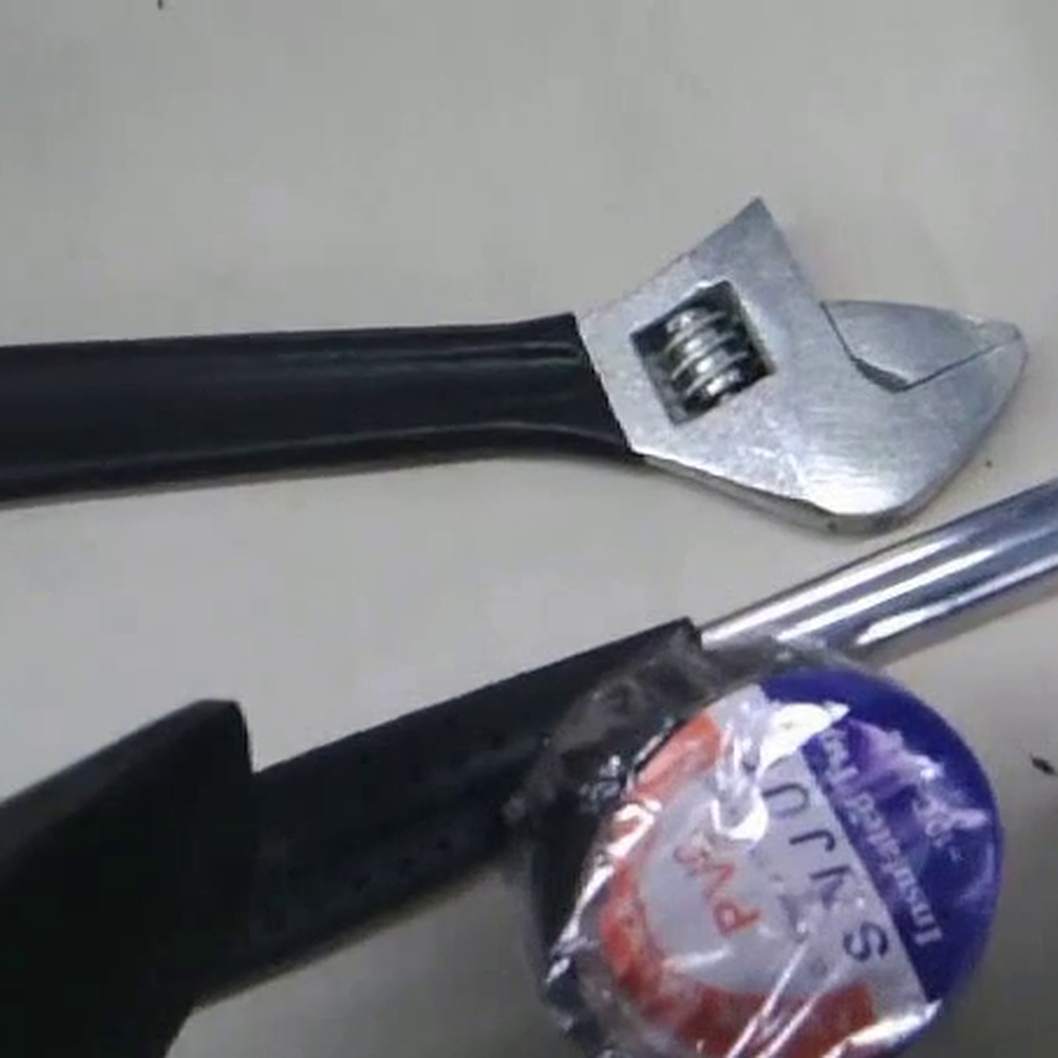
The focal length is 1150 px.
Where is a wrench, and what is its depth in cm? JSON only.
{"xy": [828, 413], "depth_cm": 16.9}
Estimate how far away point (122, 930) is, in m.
0.096
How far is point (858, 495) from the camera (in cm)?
16.6
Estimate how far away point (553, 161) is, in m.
0.190
